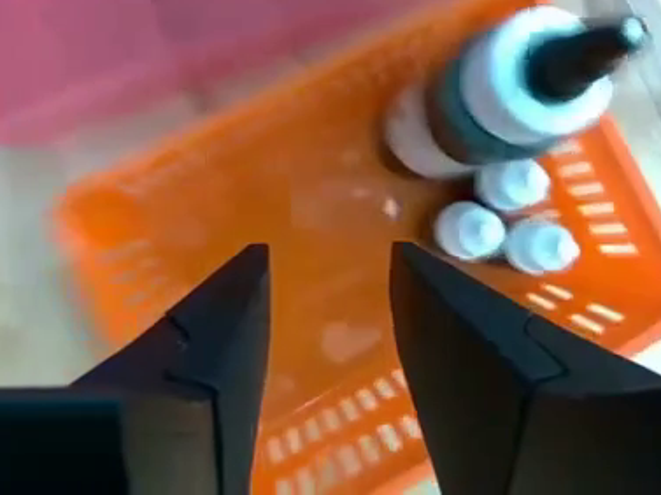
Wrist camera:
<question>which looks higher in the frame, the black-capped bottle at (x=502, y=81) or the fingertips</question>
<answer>the black-capped bottle at (x=502, y=81)</answer>
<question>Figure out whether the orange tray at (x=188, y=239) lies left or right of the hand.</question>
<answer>left</answer>
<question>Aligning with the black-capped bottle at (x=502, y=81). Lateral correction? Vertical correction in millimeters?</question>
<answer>right 34 millimetres, then up 32 millimetres</answer>
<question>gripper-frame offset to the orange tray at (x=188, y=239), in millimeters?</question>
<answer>left 47 millimetres, then down 39 millimetres, then forward 90 millimetres</answer>
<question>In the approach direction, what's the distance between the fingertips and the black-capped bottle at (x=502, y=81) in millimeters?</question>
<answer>about 23 millimetres</answer>
